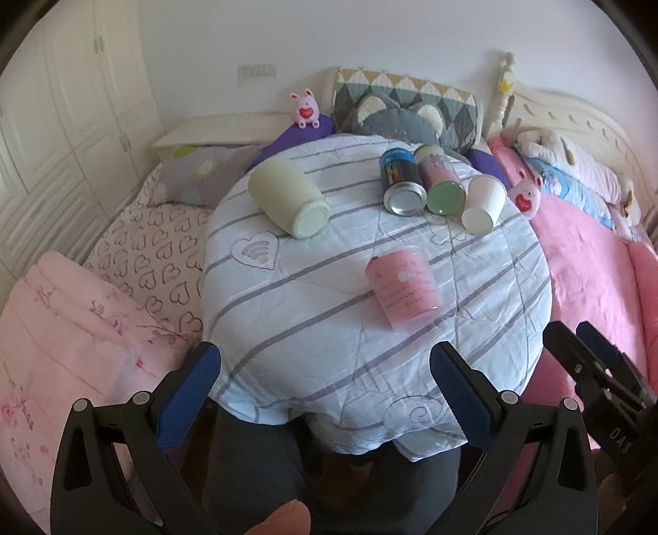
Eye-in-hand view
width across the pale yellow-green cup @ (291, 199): 7.0 cm
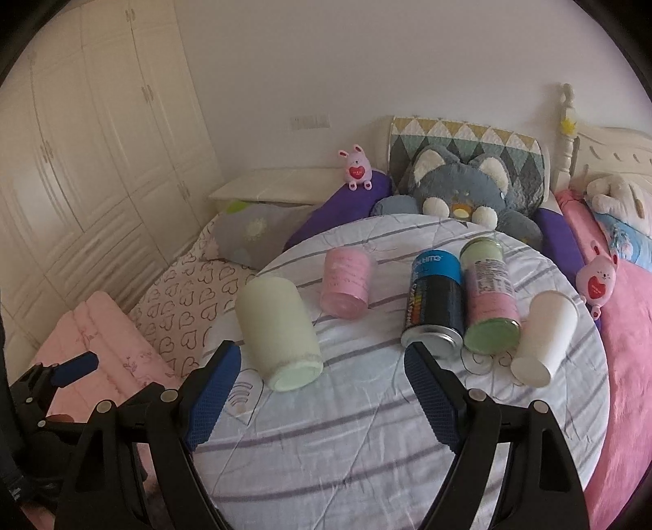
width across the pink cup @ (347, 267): 5.2 cm
